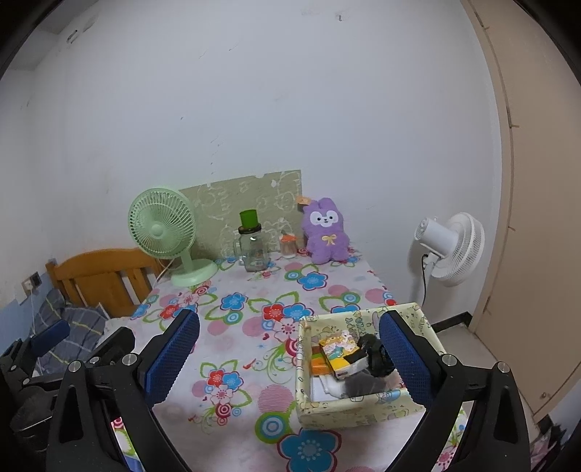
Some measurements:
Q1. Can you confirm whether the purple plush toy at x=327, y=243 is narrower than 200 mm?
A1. yes

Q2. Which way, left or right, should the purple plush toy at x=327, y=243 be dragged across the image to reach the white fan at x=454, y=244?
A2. right

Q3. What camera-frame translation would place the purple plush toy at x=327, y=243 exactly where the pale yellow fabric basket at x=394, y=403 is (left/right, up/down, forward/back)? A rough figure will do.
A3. right 4 mm, down 196 mm and back 482 mm

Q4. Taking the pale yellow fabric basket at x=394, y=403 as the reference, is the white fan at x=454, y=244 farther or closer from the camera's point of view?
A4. farther

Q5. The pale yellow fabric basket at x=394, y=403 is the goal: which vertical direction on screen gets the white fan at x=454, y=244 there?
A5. down

